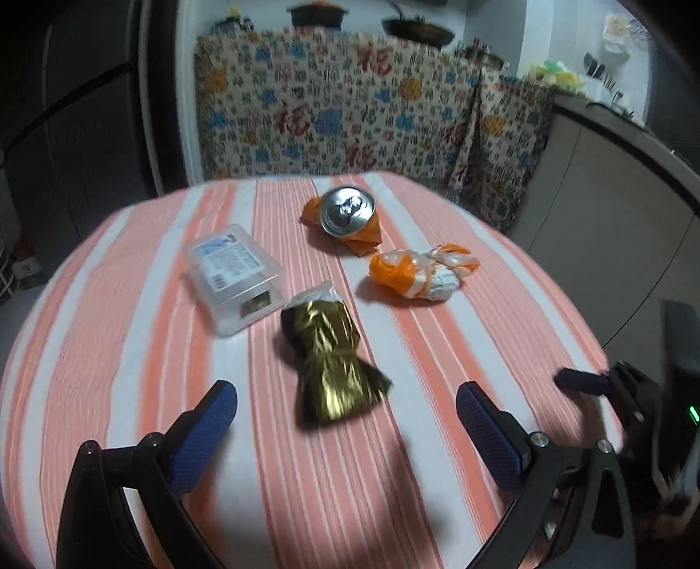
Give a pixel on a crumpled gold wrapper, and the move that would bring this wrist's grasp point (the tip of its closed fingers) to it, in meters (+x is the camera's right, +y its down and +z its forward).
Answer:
(333, 363), offset (-0.006, -0.001, 0.014)

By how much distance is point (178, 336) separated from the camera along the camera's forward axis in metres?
0.171

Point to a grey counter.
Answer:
(613, 219)

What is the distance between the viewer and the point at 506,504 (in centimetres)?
10.8

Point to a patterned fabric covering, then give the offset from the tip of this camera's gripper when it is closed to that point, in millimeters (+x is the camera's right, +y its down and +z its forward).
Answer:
(341, 109), offset (-8, -648, 573)

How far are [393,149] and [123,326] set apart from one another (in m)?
0.957

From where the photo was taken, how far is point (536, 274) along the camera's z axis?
267 mm

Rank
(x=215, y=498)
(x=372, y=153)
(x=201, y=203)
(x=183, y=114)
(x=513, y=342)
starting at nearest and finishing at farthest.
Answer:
1. (x=215, y=498)
2. (x=513, y=342)
3. (x=201, y=203)
4. (x=183, y=114)
5. (x=372, y=153)

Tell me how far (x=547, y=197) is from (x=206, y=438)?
953 mm

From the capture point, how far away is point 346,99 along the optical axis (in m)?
0.678

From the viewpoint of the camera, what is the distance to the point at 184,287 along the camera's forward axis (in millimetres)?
204

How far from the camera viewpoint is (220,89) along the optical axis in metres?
0.562

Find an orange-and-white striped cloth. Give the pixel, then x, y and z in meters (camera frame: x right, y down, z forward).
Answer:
(175,394), at (-0.109, 0.060, 0.142)

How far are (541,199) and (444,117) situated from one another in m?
0.455

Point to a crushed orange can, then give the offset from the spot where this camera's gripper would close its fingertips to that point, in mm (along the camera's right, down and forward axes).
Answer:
[346, 214], offset (2, -113, 106)

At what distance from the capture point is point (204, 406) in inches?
3.37

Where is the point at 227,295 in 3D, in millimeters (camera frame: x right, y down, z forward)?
(-77, -4, 165)

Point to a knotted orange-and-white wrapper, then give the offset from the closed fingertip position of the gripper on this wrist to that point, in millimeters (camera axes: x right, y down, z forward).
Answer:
[420,273], offset (59, -56, 71)

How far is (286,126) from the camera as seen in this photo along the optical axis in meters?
0.716

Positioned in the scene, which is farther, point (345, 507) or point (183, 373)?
point (183, 373)

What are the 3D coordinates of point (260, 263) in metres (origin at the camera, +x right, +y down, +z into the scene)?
(-0.061, -0.027, 0.186)

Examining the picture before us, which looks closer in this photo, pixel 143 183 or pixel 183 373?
pixel 183 373

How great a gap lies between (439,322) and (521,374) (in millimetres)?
84
